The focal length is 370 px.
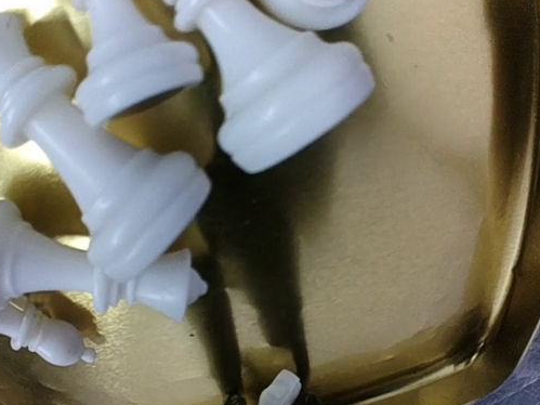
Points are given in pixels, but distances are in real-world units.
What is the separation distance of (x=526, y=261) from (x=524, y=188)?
0.065ft

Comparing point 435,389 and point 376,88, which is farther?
point 435,389

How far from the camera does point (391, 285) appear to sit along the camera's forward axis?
7.6 centimetres

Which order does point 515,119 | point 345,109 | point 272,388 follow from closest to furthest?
point 345,109 → point 515,119 → point 272,388

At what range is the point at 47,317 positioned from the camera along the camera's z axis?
6.5 cm

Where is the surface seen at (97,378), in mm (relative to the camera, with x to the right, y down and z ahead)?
(-45, 45, 82)

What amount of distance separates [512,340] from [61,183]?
0.379 feet

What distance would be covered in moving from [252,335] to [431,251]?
1.68 inches

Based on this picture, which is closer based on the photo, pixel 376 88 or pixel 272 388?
pixel 376 88

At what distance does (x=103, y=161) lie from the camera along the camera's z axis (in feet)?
0.138

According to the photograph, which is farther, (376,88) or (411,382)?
(411,382)

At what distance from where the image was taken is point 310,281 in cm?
7.2

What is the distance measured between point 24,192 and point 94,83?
0.101ft

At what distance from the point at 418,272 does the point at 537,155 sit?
0.119 feet

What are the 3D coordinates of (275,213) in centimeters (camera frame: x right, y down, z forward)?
(0.1, 0.2, 6.3)

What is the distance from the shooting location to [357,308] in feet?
0.257

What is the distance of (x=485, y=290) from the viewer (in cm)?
8.3

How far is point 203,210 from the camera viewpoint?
6.1 cm

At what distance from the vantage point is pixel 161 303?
5.6 centimetres

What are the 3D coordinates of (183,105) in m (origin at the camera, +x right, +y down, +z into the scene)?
(-0.013, -0.014, 0.052)

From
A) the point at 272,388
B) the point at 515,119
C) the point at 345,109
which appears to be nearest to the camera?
the point at 345,109

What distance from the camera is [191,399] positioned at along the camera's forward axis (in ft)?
0.297

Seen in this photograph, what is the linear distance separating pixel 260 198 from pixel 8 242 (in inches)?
1.63
